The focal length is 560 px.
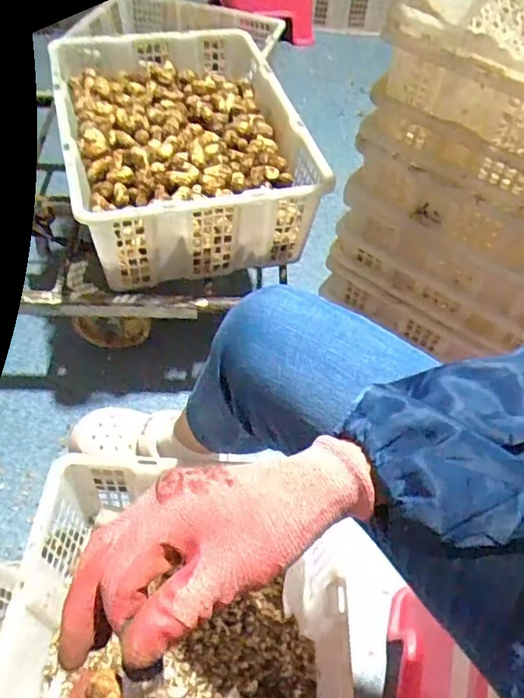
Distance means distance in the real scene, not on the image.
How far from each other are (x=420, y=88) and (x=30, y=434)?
0.714 meters

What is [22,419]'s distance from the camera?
2.857 ft

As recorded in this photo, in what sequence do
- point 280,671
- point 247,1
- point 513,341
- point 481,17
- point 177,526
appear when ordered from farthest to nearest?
point 247,1
point 513,341
point 280,671
point 481,17
point 177,526

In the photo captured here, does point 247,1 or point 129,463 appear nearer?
point 129,463

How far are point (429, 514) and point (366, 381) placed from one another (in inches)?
4.35

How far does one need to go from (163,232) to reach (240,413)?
0.376 m

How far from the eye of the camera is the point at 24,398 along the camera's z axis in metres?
0.890

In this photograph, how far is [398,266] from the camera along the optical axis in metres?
0.737

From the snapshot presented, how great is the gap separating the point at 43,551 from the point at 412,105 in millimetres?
636

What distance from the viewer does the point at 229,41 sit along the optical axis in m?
0.940

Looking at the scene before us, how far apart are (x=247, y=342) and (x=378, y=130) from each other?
1.185ft

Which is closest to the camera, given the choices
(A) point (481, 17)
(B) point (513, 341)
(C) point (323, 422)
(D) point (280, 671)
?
(C) point (323, 422)

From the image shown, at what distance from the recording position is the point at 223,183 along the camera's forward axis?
2.641ft

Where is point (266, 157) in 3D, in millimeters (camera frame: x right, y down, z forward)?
(6, -289, 841)

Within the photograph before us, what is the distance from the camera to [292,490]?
0.929 ft

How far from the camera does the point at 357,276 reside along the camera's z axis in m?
0.789

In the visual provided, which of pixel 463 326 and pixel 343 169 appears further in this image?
pixel 343 169

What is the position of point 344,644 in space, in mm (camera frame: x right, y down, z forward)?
(85, 307, 579)

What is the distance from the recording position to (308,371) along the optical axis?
1.271 feet

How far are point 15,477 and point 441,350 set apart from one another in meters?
0.643

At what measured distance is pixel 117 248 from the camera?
74.2cm

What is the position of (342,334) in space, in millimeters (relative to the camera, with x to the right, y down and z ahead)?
(57, -11, 397)

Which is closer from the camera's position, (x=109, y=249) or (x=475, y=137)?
(x=475, y=137)
